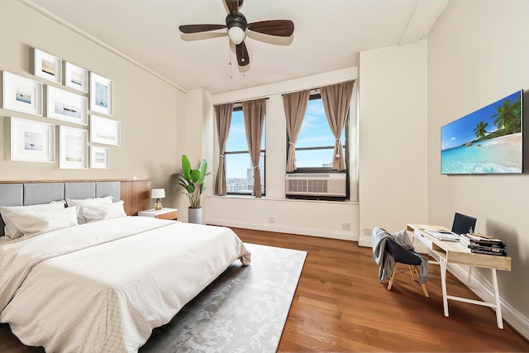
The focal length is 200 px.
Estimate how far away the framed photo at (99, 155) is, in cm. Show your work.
Opposite edges: (99, 146), (99, 168)
Actual size ≈ 33.6 cm
Apparent size = 168 − 146 = 22 px
Distance = focal length × actual size / apparent size = 200 × 33.6 / 22 = 305.5 cm
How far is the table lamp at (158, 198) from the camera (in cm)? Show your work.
Opposite edges: (158, 188), (158, 210)
Actual size ≈ 39.7 cm
Apparent size = 210 − 188 = 22 px
Distance = focal length × actual size / apparent size = 200 × 39.7 / 22 = 360.9 cm
